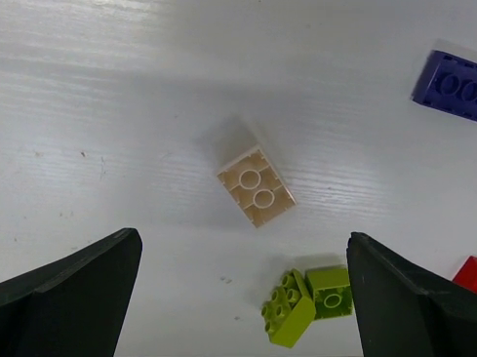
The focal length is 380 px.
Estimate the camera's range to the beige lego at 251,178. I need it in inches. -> 8.9 inches.
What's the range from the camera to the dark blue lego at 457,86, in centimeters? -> 23.1 centimeters.
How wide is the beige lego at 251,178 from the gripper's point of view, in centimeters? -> 3.0 centimeters.
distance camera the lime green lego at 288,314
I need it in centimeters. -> 27.0 centimeters.
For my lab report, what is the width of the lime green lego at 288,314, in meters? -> 0.035 meters.
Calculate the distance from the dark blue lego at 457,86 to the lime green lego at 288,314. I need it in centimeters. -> 18.4 centimeters.
